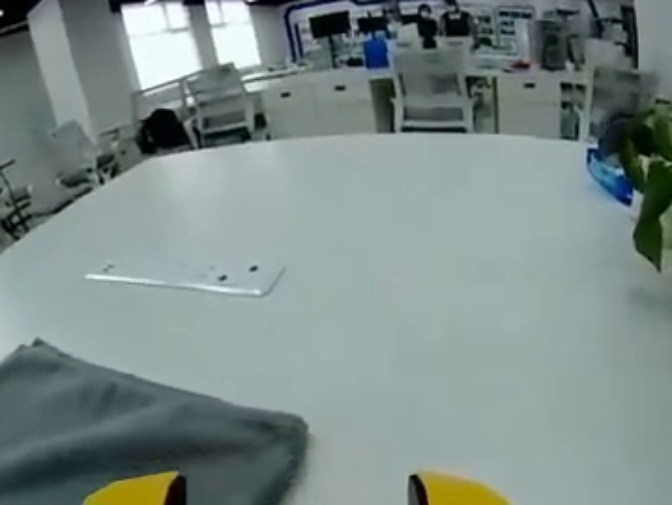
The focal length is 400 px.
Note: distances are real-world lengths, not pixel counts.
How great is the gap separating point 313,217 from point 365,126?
7.212 feet

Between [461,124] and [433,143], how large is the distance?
1.746 meters

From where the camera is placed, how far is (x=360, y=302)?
0.345 m

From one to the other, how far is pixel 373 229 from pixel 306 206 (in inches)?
4.91

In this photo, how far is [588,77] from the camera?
73.43 inches

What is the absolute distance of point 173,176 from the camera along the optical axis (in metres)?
0.844

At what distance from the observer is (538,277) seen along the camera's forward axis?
1.128 ft

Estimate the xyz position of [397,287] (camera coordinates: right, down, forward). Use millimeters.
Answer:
(56, 30, 358)

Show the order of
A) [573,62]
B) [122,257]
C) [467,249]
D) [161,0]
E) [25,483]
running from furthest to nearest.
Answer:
1. [161,0]
2. [573,62]
3. [122,257]
4. [467,249]
5. [25,483]

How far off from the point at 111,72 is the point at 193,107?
2010mm

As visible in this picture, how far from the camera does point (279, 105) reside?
2689mm

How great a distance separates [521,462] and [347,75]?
2622 mm

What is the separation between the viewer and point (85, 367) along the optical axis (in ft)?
0.972

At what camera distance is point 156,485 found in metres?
0.081

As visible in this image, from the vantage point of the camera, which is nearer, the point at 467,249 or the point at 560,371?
the point at 560,371

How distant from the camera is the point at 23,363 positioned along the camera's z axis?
1.002 ft

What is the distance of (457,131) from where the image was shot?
2.339 meters

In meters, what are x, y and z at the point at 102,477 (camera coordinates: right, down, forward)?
(-0.150, 0.144, 0.193)

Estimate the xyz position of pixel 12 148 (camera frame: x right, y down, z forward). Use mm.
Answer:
(-3703, -1390, 3411)

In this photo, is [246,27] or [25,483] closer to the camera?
[25,483]

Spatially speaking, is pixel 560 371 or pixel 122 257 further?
pixel 122 257

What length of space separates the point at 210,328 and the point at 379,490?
0.211 metres

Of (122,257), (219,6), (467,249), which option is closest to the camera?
(467,249)
